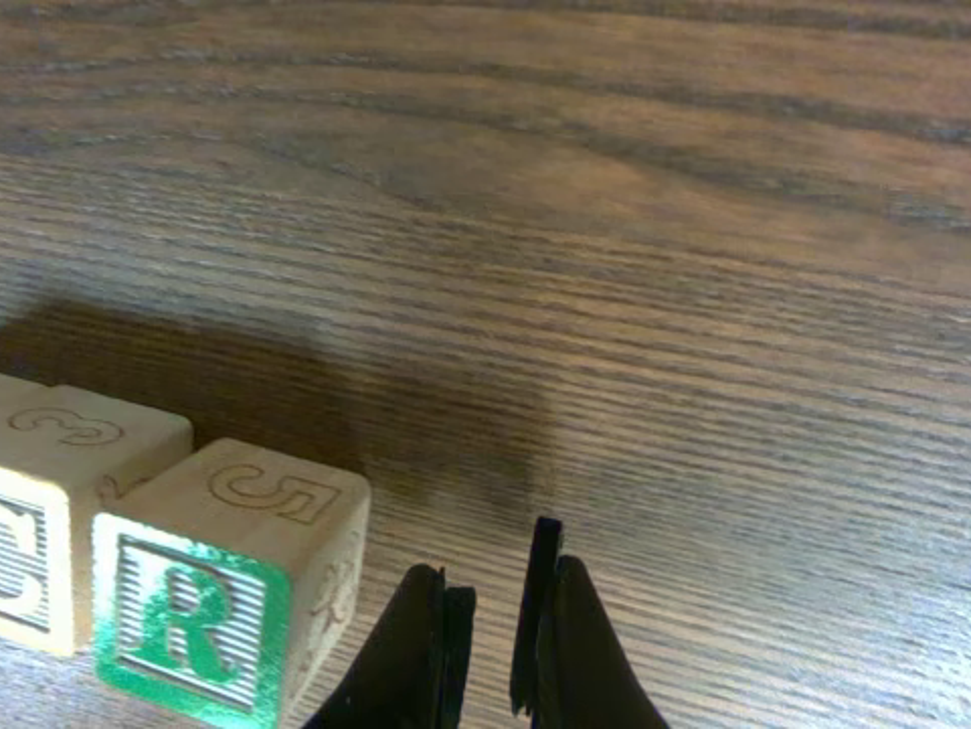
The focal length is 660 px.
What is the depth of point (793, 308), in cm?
9.1
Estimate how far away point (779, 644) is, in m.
0.10
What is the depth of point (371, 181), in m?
0.10
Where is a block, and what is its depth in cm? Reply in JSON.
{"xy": [231, 539], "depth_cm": 8.9}
